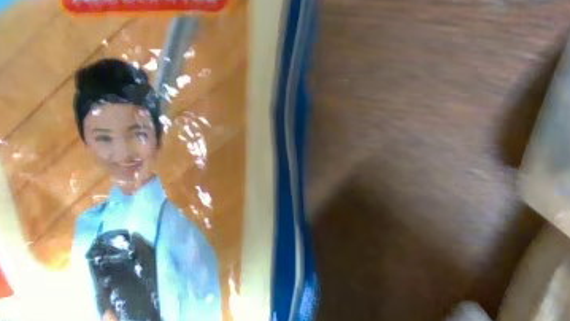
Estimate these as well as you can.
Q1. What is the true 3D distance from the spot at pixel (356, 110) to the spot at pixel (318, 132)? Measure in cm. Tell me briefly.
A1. Roughly 1.0 centimeters in a straight line.

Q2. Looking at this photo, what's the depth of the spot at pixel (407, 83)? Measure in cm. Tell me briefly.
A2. The spot at pixel (407, 83) sits about 12.0 centimeters away.

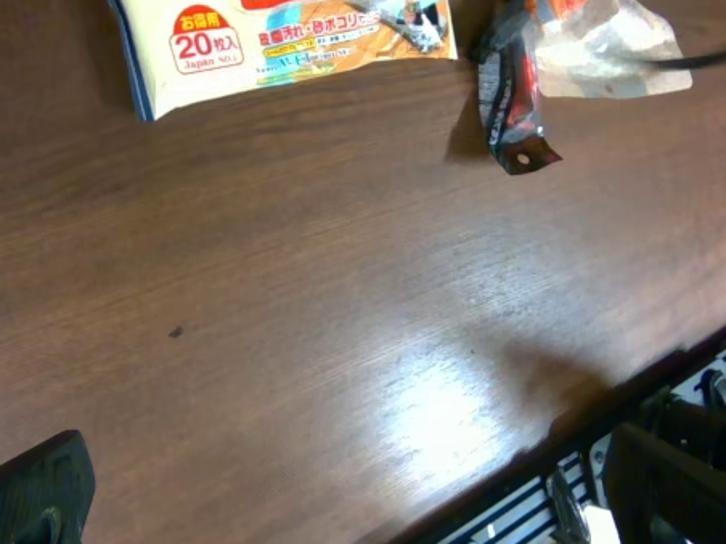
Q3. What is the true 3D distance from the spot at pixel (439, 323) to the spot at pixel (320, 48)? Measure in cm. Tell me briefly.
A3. Roughly 21.7 centimeters in a straight line.

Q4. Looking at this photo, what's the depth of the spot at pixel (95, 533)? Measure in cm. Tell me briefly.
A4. The spot at pixel (95, 533) sits about 31.1 centimeters away.

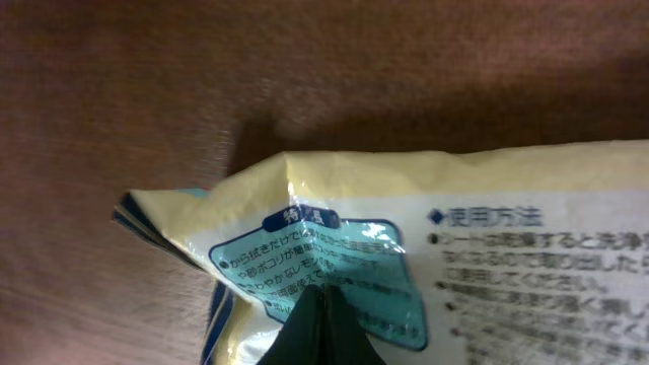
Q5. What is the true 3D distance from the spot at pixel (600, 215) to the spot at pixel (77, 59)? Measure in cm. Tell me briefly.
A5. Roughly 16.7 centimeters in a straight line.

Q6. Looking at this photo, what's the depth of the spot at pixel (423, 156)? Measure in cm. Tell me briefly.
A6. The spot at pixel (423, 156) sits about 7.8 centimeters away.

